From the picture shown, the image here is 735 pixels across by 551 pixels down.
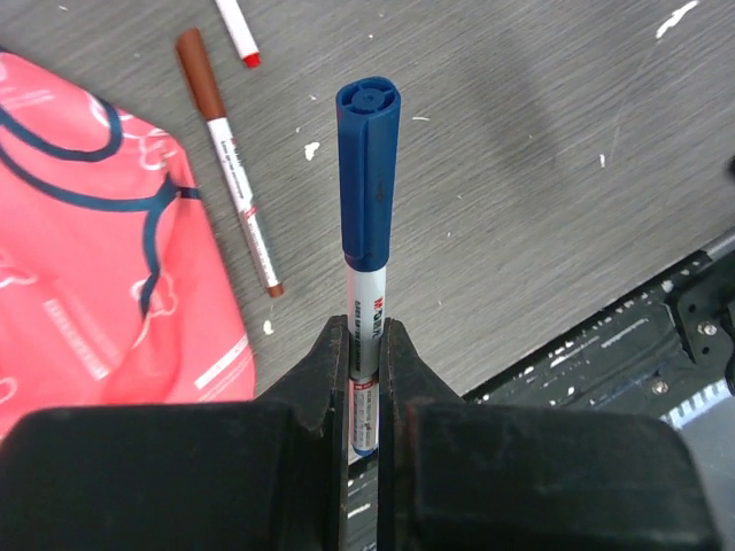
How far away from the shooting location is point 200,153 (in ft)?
0.78

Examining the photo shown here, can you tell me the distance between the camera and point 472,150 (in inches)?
10.52

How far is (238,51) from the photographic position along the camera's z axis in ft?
0.75

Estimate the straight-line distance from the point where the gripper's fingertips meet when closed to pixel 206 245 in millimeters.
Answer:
126

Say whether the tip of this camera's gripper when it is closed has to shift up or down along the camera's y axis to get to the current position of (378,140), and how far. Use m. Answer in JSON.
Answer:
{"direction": "up", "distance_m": 0.042}

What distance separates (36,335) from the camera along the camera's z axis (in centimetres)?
19.6

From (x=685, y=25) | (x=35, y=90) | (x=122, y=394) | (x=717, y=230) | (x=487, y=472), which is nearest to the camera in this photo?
(x=487, y=472)

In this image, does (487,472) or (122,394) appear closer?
(487,472)

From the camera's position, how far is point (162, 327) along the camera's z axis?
23.4cm

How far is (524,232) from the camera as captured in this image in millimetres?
289

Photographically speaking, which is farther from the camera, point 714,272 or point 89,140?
point 714,272

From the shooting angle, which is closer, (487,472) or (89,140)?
(487,472)

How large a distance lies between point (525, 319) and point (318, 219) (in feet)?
0.51

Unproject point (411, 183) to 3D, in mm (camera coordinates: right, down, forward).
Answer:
(26, -55, 265)

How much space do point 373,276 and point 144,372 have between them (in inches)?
7.01

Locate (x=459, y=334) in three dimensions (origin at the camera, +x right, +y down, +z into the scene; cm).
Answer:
(6.1, 3.8, 29.9)

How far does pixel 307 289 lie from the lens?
270 millimetres

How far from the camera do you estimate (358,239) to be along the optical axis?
0.321ft

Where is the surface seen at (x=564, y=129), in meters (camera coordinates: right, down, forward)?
(0.121, -0.091, 0.275)

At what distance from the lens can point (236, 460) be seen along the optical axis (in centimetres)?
3.2

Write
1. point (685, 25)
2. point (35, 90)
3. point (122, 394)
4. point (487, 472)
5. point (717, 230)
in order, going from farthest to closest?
1. point (717, 230)
2. point (685, 25)
3. point (122, 394)
4. point (35, 90)
5. point (487, 472)

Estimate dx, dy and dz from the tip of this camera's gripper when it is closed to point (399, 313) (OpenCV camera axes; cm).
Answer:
(2.2, 0.6, 13.7)

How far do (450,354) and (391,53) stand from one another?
188 mm

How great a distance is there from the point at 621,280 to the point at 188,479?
34.1 cm

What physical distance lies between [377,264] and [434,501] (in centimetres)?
7.6

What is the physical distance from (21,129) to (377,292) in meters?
0.18

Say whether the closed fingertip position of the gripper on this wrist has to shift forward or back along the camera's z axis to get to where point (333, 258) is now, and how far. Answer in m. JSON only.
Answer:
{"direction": "forward", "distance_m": 0.119}
